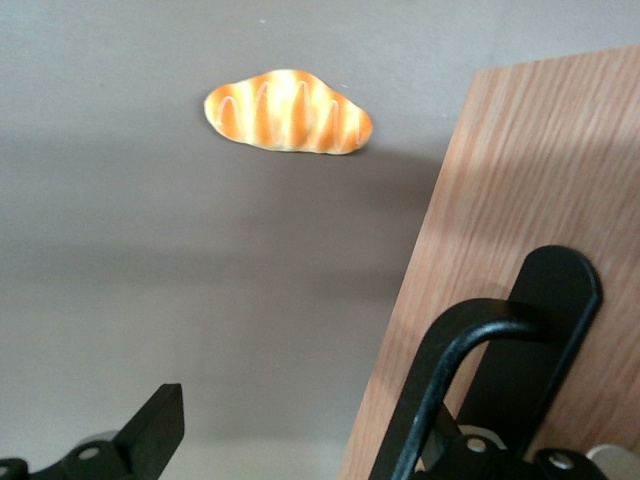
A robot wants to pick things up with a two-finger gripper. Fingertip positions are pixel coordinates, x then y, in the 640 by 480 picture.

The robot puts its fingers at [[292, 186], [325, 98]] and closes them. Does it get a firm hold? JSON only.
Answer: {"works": false, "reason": "finger_hits_object"}

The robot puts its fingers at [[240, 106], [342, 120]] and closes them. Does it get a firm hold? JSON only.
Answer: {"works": false, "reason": "too_narrow"}

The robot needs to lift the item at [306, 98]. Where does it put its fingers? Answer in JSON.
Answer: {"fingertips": [[289, 161], [294, 56]]}

